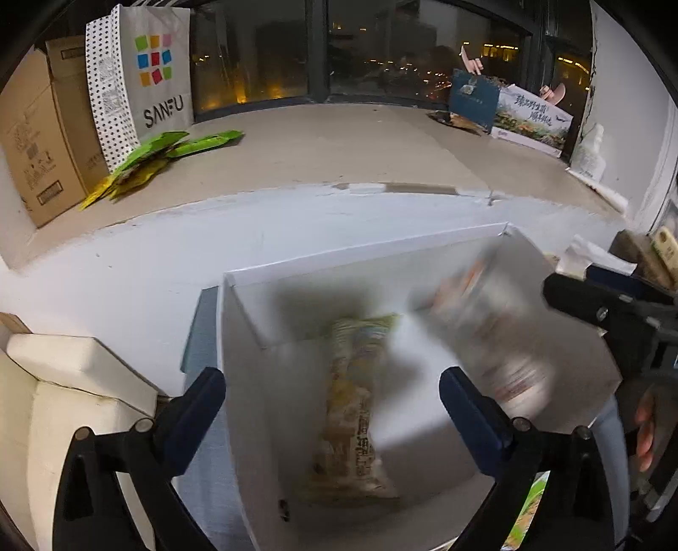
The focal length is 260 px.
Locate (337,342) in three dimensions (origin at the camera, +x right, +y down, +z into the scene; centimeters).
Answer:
(0.3, 4.5, 23.8)

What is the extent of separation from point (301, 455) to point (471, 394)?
17.0 centimetres

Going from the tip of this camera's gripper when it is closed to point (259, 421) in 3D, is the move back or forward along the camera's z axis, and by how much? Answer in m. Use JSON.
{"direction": "forward", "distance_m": 0.043}

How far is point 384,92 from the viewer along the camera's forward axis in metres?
0.579

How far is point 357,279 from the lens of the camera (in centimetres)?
22.0

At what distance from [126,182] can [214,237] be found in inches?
8.31

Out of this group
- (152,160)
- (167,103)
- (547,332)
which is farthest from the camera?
(167,103)

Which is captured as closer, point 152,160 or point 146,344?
point 152,160

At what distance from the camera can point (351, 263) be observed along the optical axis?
20.6cm

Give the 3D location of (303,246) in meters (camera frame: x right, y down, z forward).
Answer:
(-0.035, -0.054, 0.294)

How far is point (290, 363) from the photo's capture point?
251mm

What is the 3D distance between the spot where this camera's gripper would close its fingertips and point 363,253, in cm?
10.2

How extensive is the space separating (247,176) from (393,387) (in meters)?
0.275

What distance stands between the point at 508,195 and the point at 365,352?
266 millimetres

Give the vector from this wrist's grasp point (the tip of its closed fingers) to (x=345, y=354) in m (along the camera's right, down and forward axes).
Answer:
(0.010, 0.018, 0.091)

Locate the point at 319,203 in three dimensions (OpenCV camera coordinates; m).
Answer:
(-0.015, -0.091, 0.254)

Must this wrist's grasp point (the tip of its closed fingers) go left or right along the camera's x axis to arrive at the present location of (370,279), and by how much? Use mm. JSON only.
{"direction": "right", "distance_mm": 32}

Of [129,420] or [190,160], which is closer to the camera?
[190,160]

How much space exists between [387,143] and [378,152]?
4.8 centimetres

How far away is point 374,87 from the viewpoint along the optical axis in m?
0.568

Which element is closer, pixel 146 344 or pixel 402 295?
pixel 402 295

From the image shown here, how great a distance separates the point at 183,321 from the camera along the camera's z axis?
379 millimetres

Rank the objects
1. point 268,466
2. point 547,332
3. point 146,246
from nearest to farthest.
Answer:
point 268,466
point 547,332
point 146,246

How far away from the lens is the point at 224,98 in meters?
0.545

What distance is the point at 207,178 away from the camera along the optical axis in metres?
0.271

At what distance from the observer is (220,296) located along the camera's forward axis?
0.536ft

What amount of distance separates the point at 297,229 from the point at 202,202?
0.355 ft
